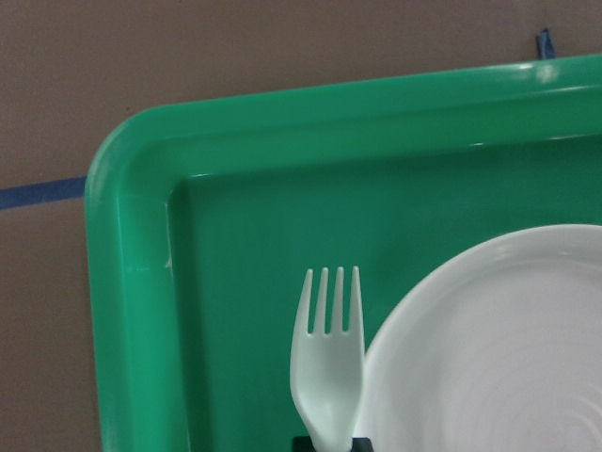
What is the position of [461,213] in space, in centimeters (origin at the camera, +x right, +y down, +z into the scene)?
(7.2, -0.7, 19.6)

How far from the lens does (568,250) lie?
0.179 metres

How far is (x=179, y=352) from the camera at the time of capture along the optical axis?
0.194 m

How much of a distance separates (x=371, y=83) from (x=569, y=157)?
99mm

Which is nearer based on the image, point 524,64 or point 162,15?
point 524,64

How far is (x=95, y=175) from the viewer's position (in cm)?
17.4

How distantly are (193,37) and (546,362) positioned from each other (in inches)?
8.54

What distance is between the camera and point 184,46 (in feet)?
0.693

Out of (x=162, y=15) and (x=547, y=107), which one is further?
(x=162, y=15)

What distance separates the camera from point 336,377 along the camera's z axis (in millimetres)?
150

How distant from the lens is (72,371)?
0.666 feet

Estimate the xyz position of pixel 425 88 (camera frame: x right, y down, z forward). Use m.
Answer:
(0.048, -0.054, 0.169)

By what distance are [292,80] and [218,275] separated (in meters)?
0.098

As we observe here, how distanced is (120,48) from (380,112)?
134 mm

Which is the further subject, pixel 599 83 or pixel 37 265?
pixel 37 265

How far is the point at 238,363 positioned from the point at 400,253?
0.286 feet

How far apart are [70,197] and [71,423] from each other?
105 mm

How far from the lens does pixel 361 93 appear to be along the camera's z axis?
170 mm

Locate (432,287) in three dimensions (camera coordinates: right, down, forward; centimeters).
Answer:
(5.3, 2.4, 17.8)

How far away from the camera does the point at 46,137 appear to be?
0.212 meters

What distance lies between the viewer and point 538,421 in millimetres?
180
